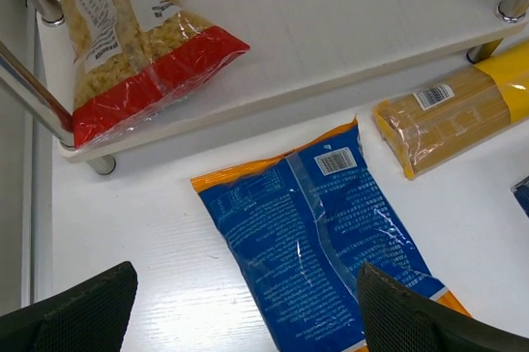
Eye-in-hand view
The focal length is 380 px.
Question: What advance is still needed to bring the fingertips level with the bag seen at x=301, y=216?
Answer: ~0.142 m

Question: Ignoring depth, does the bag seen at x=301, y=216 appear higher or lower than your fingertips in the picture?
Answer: higher

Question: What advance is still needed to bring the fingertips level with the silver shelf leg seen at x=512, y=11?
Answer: ~0.326 m

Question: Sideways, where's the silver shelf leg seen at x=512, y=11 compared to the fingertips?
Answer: right by 0.257 m

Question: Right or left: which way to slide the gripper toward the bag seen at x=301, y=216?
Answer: right

